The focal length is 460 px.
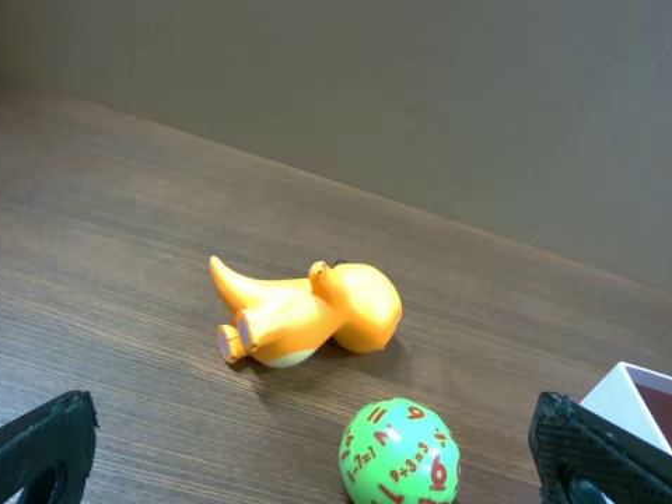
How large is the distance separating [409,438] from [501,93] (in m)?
0.457

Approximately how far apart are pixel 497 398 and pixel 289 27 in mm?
462

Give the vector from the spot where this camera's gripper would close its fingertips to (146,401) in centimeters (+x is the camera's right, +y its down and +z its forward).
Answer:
(-11.1, 5.7, 17.6)

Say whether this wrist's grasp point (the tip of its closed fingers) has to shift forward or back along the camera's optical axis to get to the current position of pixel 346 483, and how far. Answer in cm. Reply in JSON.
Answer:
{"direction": "forward", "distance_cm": 14.9}

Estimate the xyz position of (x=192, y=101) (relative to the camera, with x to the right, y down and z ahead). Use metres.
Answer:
(-0.193, -0.202, 0.602)

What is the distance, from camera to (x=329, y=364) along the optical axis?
0.345m

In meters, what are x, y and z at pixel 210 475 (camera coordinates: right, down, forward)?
(-0.069, 0.123, 0.247)

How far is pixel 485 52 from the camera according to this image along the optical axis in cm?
52.9

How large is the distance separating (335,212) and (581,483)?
0.488 meters

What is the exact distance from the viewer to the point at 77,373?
0.891 feet

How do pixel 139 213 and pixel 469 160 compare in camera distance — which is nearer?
pixel 139 213

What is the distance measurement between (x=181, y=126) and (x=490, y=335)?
47.8cm

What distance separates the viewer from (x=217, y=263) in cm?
31.1

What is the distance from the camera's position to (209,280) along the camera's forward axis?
0.382 m

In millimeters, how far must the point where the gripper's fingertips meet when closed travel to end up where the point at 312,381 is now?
238

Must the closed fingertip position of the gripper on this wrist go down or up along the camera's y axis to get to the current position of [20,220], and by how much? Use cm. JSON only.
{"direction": "up", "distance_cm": 6.1}

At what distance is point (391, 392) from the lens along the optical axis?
34.0 centimetres

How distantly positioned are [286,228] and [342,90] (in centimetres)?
20.5

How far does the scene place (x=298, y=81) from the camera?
1.879 feet

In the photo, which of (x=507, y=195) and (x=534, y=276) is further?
(x=507, y=195)

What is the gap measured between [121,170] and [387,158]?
329mm

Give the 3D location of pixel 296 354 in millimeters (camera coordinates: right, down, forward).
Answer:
(-27, 68, 299)

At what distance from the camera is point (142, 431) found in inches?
10.03

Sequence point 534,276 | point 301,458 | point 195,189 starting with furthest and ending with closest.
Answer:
point 534,276, point 195,189, point 301,458

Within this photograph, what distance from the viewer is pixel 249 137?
61.8 cm

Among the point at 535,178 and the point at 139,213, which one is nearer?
the point at 139,213

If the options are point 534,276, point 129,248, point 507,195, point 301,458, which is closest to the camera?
point 301,458
